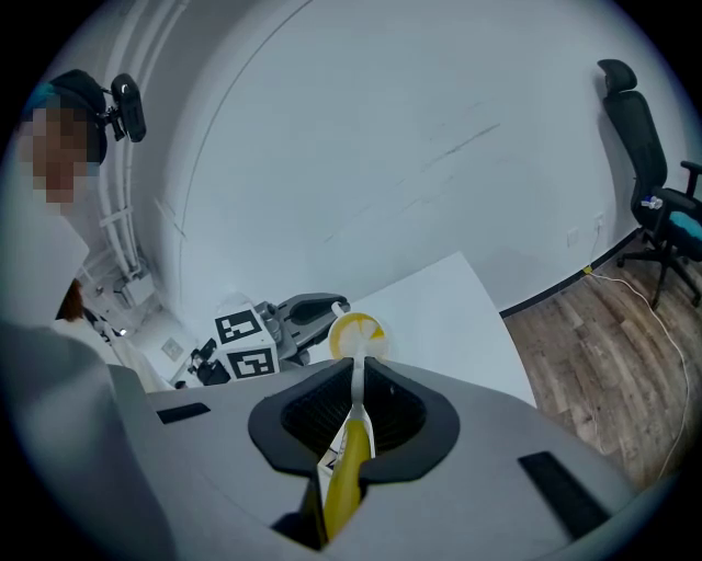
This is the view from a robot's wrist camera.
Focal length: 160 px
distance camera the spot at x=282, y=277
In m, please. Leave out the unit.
1.133
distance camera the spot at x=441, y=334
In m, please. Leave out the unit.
0.378
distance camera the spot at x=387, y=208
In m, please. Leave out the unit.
0.726
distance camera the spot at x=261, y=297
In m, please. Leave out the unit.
1.340
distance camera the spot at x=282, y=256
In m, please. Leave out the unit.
1.023
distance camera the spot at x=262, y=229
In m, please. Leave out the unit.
0.931
